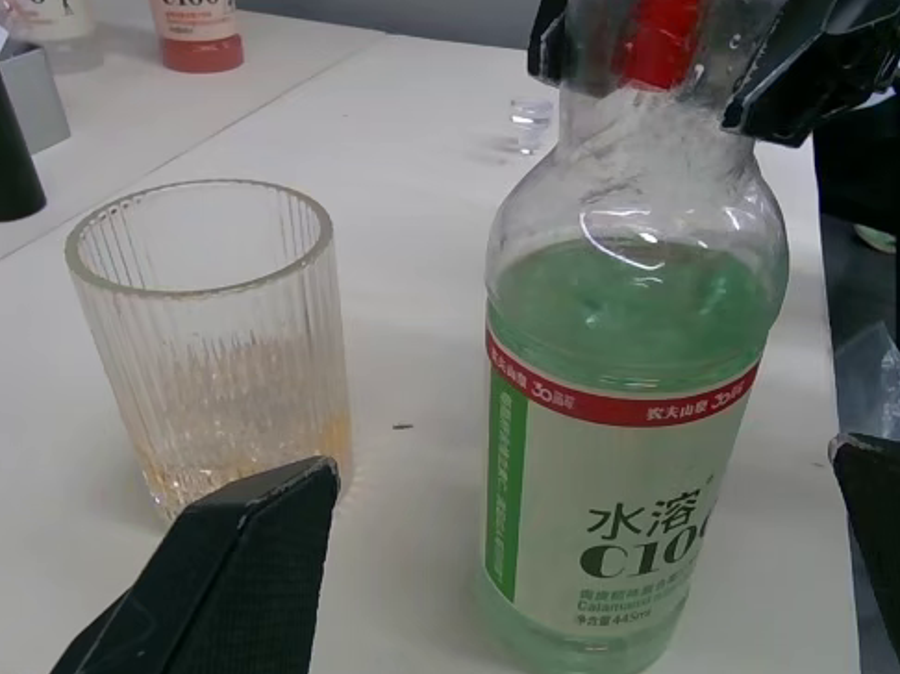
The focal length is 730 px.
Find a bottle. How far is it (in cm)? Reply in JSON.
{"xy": [639, 260], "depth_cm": 13.4}
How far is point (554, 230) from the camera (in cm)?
13.7
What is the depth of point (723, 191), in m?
0.131
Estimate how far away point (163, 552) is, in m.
0.070
